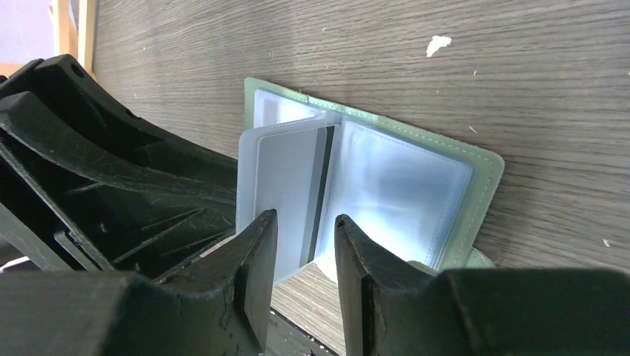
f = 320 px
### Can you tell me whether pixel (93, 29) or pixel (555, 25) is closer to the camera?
pixel (555, 25)

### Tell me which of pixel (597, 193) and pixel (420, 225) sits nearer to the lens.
pixel (597, 193)

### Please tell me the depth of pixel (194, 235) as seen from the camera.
approx. 17.4 cm

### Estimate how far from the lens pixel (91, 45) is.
approx. 43.8 cm

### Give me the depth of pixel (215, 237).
approx. 17.9 cm

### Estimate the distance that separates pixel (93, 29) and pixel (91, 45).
approx. 2.5 cm

